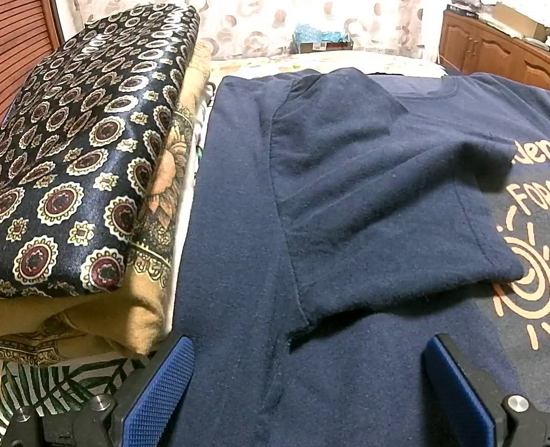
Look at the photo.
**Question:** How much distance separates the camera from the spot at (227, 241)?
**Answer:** About 13 cm.

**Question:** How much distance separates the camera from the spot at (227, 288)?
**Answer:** About 12 cm.

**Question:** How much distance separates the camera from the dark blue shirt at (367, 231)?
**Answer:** About 14 cm.

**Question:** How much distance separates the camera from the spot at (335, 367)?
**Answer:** About 10 cm.

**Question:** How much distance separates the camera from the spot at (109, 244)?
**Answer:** About 8 cm.

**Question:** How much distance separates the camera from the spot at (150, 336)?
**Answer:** About 9 cm.

